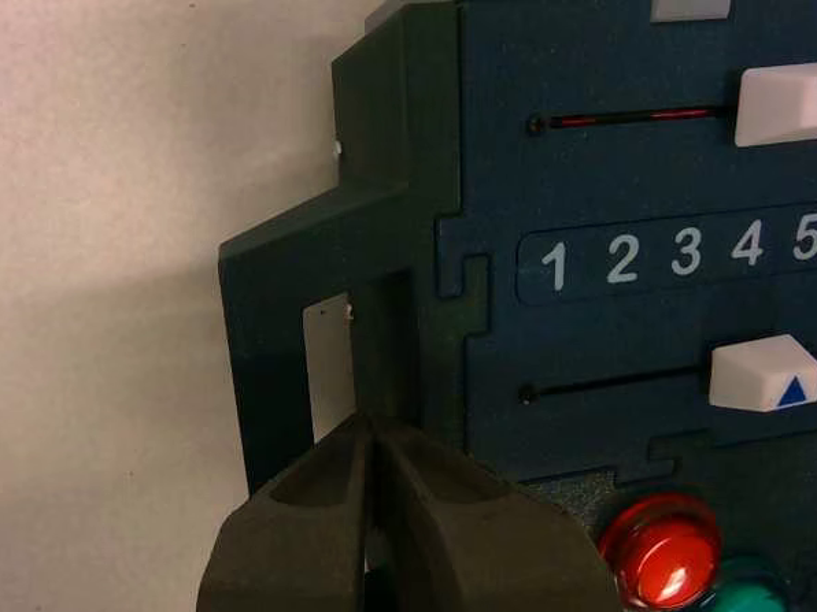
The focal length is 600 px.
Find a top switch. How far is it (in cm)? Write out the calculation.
Position in the image: (805, 102)
Edges: (800, 64), (807, 139)
Span in pixels = sqrt((807 - 800)^2 + (139 - 64)^2) = 75 px
Physical span ≈ 1.6 cm
Distance = focal length * physical span / span in pixels = 600 * 1.6 / 75 = 12.8 cm
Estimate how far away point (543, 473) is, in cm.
15.5
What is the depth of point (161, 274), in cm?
20.6
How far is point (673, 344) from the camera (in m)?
0.15
